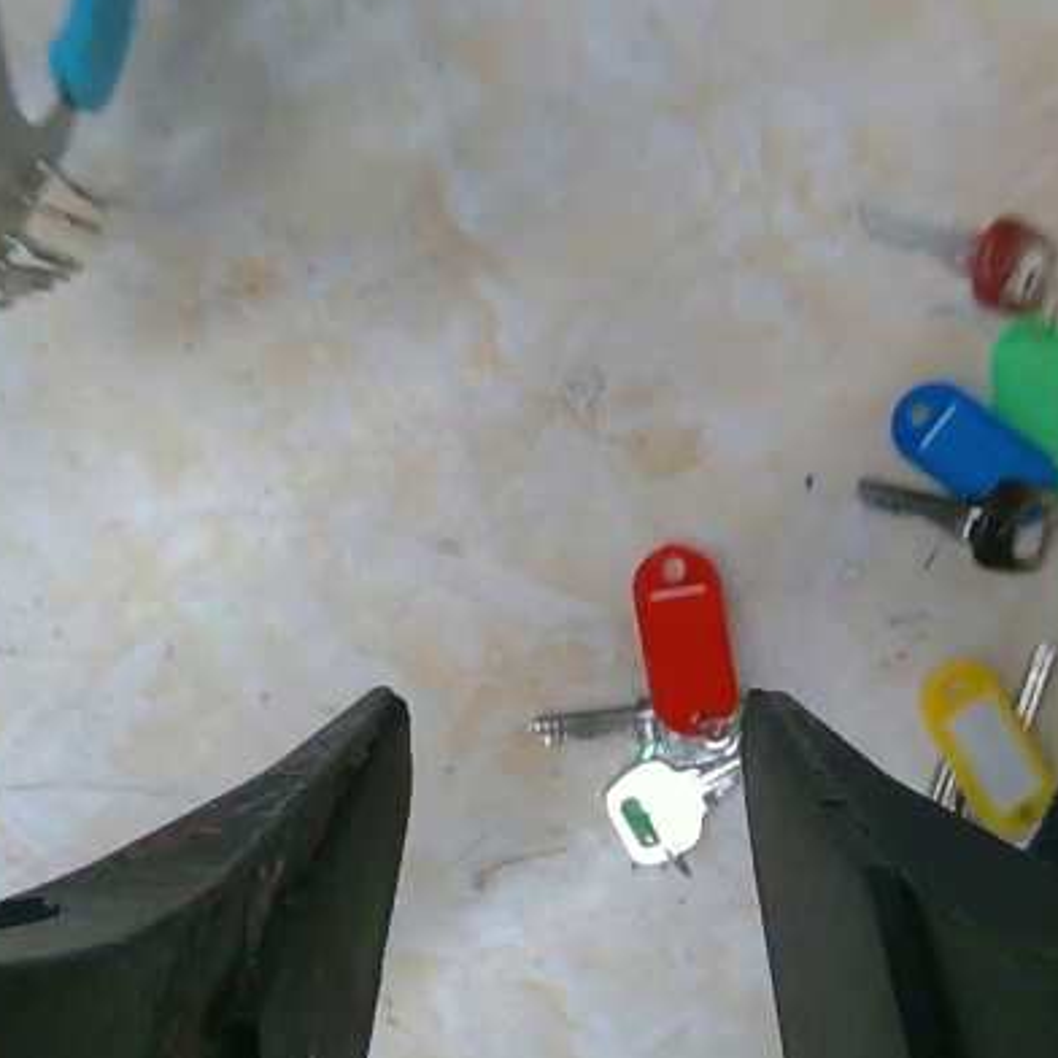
For the red tag located at (678, 592) to have a larger x coordinate than the blue tag located at (948, 435), which way must the x-axis increase across the image: left or right?
A: right
B: left
=> B: left
Is it wrong to say the blue tag located at (948, 435) isn't to the left of the red tag located at (678, 592)?
A: no
B: yes
=> A: no
